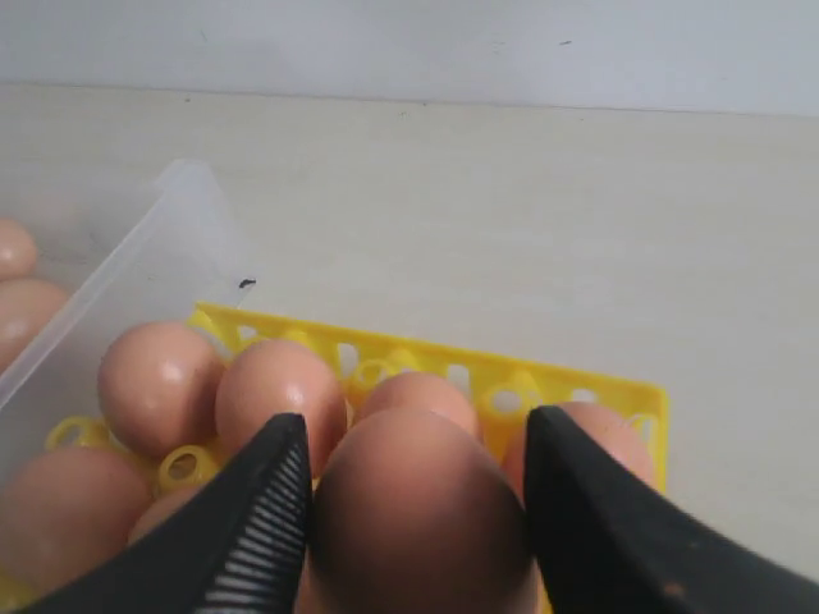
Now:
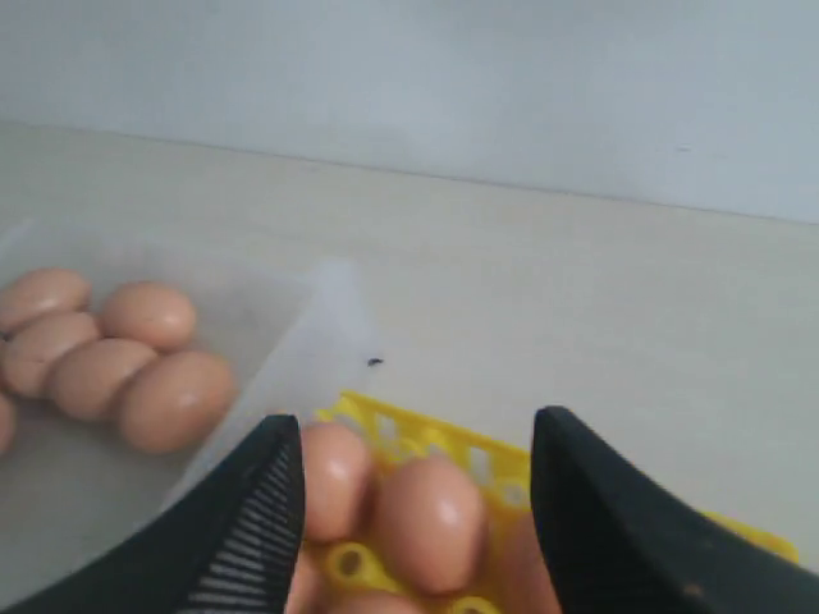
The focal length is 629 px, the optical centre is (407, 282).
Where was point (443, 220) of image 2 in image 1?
[320, 140]
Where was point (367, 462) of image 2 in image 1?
[209, 359]
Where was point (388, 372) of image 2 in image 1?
[261, 290]
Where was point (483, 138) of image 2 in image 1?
[355, 49]
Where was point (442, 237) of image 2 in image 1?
[319, 156]
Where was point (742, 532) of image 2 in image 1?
[617, 388]
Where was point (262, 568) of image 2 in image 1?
on the gripper
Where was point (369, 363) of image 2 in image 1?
[240, 285]
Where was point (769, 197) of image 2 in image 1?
[645, 85]
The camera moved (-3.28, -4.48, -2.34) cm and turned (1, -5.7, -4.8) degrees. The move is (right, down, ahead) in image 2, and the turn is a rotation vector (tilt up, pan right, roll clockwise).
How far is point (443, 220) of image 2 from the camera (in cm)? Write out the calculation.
In image 1: (320, 140)
Lens distortion: small
With the camera's turn undone = (320, 140) rotated by (-1, 5.7, 4.8) degrees = (395, 148)
Parallax in y = 148 - 220 = -72 px
Pixels from centre = 148 - 282 = -134 px
Depth = (focal length * move down - pixels from centre * move ahead) / parallax = (629 * (-4.48) - (-134) * (-2.34)) / (-72) = (-2817.92 - 313.56) / (-72) = -3131.48 / (-72) = 43.5 cm
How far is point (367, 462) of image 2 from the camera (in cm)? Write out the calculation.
In image 1: (209, 359)
Lens distortion: small
With the camera's turn undone = (209, 359) rotated by (-1, 5.7, 4.8) degrees = (270, 354)
Parallax in y = 354 - 462 = -108 px
Pixels from centre = 354 - 282 = 72 px
Depth = (focal length * move down - pixels from centre * move ahead) / parallax = (629 * (-4.48) - 72 * (-2.34)) / (-108) = (-2817.92 - (-168.48)) / (-108) = -2649.44 / (-108) = 24.5 cm
